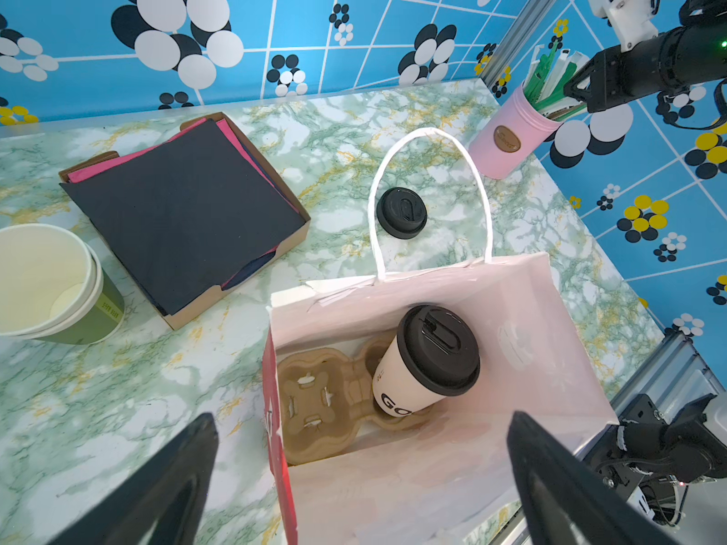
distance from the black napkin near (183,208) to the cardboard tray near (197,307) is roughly 11.3 centimeters
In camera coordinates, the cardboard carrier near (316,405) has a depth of 33.1 centimeters.
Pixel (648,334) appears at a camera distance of 64.9 centimeters.
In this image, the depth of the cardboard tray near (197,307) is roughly 33.7 centimeters.
